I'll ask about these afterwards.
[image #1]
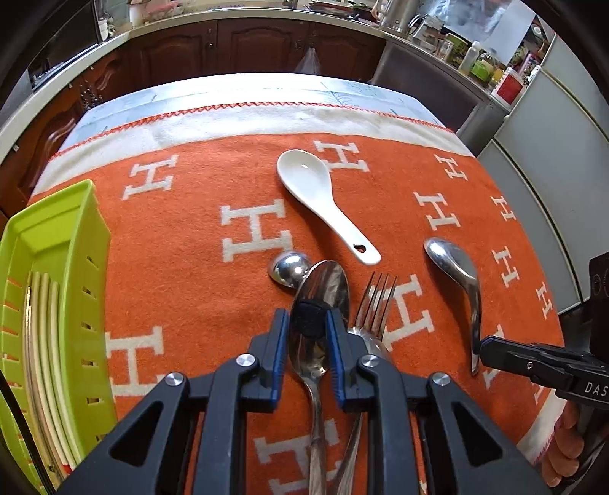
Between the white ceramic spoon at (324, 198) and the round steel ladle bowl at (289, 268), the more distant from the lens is the white ceramic spoon.
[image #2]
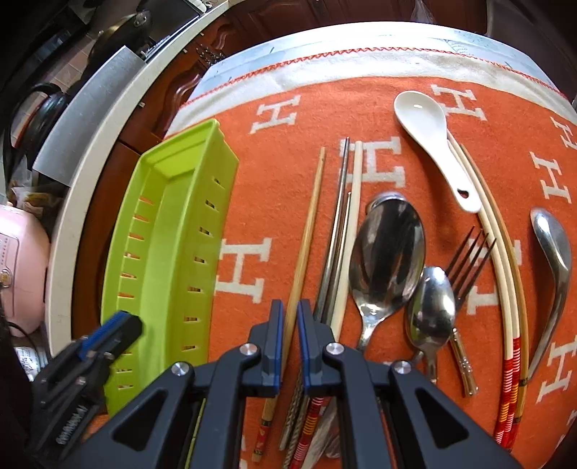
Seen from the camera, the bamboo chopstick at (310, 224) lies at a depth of 139 mm.
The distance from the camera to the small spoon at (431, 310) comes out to 92 mm.
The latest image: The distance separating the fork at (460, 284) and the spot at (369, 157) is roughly 101 mm.
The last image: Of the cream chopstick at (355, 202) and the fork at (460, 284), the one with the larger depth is the cream chopstick.
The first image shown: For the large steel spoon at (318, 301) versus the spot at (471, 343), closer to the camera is the large steel spoon at (318, 301).
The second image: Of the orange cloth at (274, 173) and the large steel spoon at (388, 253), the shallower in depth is the large steel spoon.
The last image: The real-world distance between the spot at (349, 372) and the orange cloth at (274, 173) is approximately 144 mm.
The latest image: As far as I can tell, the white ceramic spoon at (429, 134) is 114 mm from the camera.
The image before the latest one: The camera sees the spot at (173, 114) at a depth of 203 mm.
